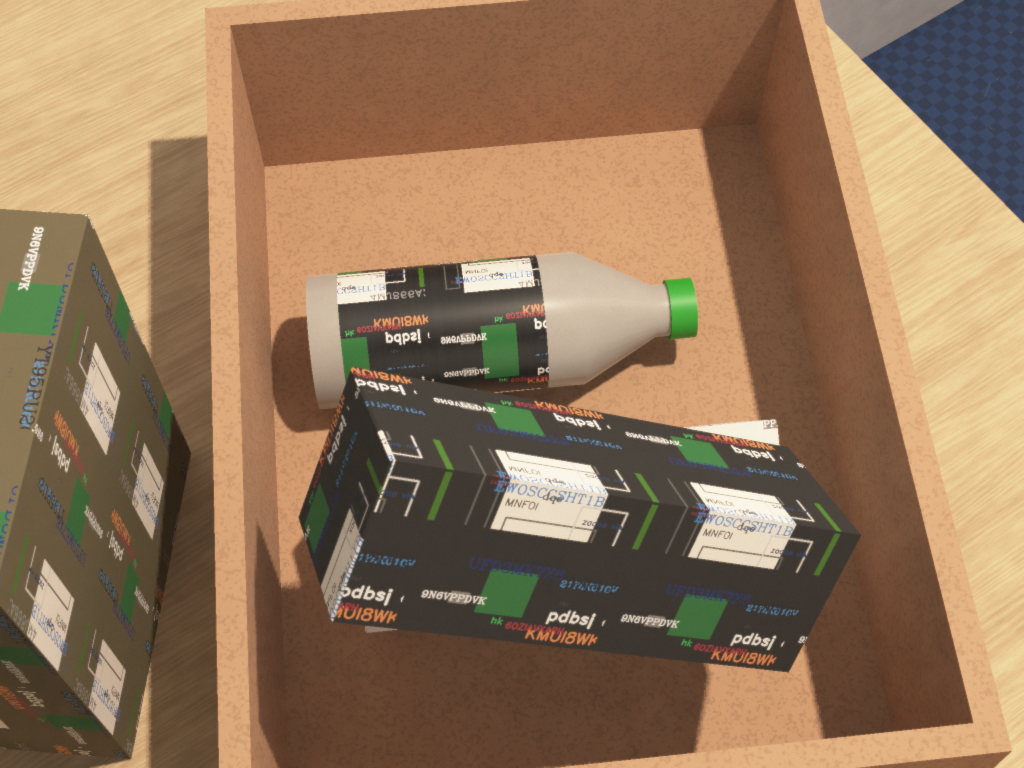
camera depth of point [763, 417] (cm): 79.1
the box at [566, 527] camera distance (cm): 55.7
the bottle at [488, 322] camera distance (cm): 74.4
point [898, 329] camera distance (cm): 68.0
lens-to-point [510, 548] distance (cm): 55.4
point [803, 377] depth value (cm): 80.1
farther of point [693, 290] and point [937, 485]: point [693, 290]
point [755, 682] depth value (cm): 72.6
